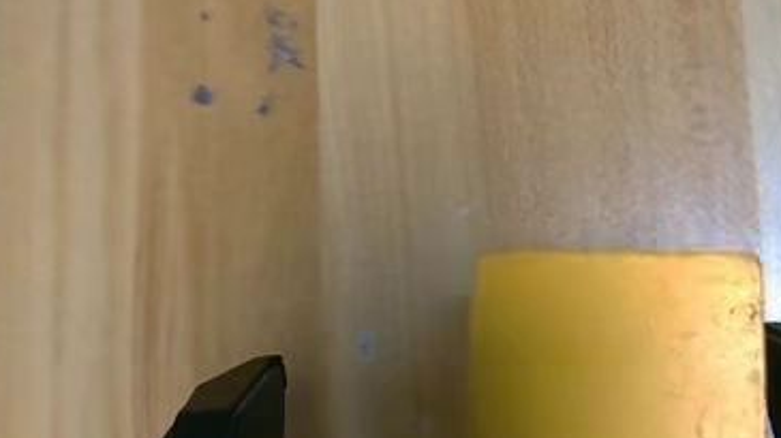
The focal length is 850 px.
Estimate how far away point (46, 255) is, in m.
0.17
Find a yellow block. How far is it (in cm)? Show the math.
Pixel: (619, 394)
Edge pixels: (469, 396), (764, 396)
Size in pixels = 764 - 469 = 295 px
Actual size ≈ 3.8 cm
Distance = focal length × actual size / size in pixels = 850 × 3.8 / 295 = 10.9 cm
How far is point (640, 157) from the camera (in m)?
0.15
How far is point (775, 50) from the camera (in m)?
0.15
